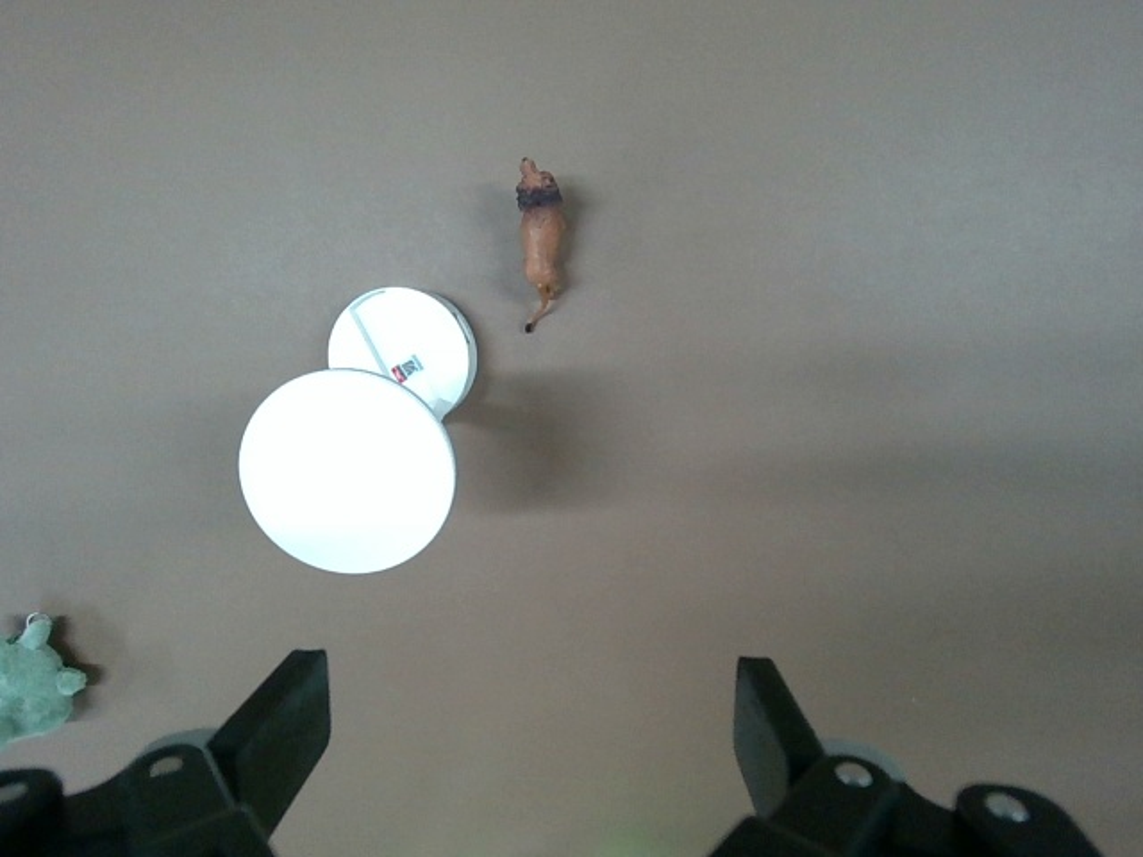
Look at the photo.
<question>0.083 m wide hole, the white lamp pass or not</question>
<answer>nope</answer>
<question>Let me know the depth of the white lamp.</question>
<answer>0.568 m</answer>
